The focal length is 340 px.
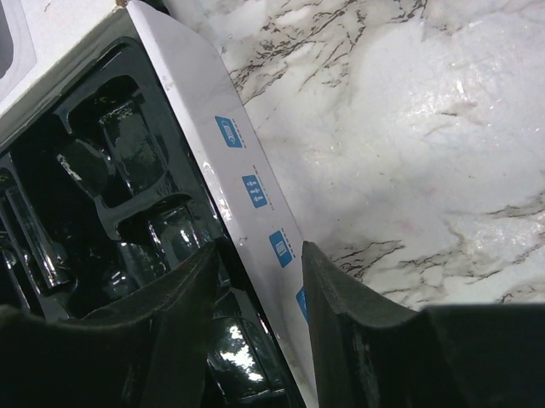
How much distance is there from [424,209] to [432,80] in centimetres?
5.9

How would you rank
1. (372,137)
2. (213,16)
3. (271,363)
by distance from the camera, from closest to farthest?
(271,363), (372,137), (213,16)

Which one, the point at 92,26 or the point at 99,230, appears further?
the point at 99,230

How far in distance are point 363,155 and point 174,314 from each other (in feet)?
0.401

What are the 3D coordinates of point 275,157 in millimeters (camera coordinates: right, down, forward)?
(0, -26, 184)

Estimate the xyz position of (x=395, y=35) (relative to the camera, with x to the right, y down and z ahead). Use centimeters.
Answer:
(5.6, -7.9, 15.3)

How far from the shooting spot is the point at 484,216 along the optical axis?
0.493ft

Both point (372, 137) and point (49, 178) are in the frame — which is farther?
point (49, 178)

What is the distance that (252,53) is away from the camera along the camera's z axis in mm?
180

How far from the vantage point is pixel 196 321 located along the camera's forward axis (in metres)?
0.096

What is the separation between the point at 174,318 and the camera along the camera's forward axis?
77 millimetres

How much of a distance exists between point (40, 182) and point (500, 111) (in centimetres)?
23.9

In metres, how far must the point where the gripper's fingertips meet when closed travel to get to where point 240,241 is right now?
0.020

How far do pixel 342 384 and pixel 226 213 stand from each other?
80mm

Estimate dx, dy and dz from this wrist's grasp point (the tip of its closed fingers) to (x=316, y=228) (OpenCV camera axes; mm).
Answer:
(29, -8, 32)

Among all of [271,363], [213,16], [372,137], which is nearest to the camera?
[271,363]

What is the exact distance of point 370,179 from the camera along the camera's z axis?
0.546 feet

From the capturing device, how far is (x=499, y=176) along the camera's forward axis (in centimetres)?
14.6

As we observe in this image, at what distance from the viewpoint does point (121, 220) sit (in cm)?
16.9

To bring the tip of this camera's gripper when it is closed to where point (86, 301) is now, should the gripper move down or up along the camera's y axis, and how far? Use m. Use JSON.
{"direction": "down", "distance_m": 0.037}

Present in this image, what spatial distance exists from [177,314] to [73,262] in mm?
150

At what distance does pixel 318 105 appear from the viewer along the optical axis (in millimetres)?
171

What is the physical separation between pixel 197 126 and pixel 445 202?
117 mm

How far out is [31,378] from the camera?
3.7cm

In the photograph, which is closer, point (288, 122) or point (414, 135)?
point (414, 135)

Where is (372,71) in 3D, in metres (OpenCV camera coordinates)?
(0.047, -0.064, 0.159)

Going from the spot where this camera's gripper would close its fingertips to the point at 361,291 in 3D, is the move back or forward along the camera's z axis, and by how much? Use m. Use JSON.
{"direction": "back", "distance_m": 0.061}
